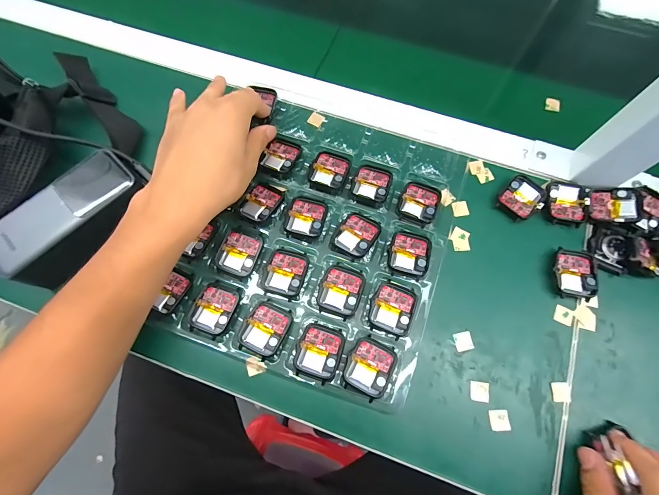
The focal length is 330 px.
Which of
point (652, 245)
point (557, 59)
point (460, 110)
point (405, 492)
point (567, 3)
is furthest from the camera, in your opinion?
point (460, 110)

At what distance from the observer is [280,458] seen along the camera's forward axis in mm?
729

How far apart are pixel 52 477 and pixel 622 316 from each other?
1.282 metres

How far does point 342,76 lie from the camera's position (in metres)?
1.172

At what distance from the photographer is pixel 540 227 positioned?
0.329 metres

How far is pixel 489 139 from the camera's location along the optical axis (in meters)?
0.374

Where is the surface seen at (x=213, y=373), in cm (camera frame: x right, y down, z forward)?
(-10.3, 11.2, 29.7)

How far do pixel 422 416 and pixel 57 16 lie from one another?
585 millimetres

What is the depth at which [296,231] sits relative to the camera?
323 millimetres

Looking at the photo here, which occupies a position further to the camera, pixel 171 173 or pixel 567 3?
pixel 567 3

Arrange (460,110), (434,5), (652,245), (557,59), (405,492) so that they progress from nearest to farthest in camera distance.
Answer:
(652,245) < (405,492) < (557,59) < (434,5) < (460,110)

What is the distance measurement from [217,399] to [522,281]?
0.460 meters

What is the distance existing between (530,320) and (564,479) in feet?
0.406

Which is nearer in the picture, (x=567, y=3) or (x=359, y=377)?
(x=359, y=377)

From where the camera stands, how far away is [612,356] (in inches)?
11.66

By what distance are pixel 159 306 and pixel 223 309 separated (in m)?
0.055

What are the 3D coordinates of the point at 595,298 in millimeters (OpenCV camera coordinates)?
(244, 47, 307)

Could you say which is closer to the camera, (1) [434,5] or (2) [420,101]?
(1) [434,5]

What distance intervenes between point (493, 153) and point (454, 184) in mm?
72

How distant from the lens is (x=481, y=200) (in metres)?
0.341

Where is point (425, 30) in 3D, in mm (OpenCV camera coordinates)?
(301, -683, 1052)

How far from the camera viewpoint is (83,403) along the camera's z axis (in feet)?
0.811

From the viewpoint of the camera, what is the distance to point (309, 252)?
32.2cm
